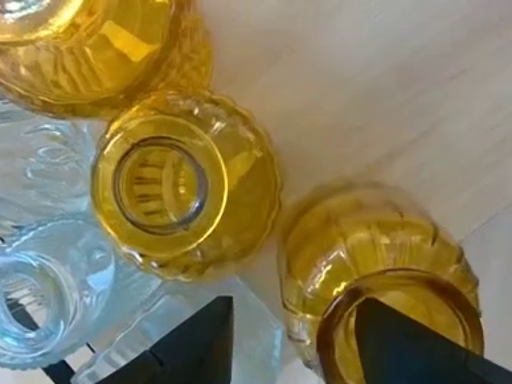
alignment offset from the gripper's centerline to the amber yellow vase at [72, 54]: left by 6.0 centimetres / up by 6.3 centimetres
